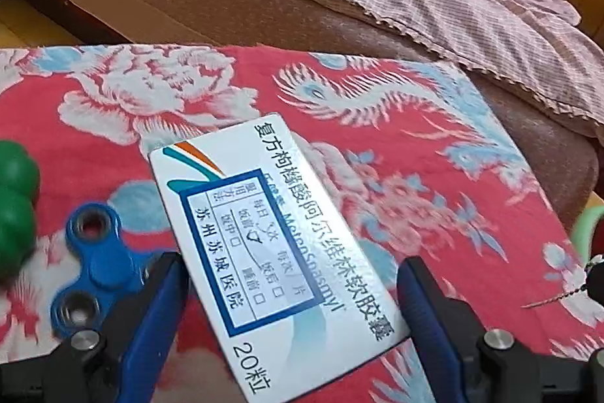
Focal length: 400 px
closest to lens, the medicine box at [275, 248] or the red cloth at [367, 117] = the medicine box
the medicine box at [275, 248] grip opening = 48 mm
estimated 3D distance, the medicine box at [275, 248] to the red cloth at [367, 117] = 203 mm
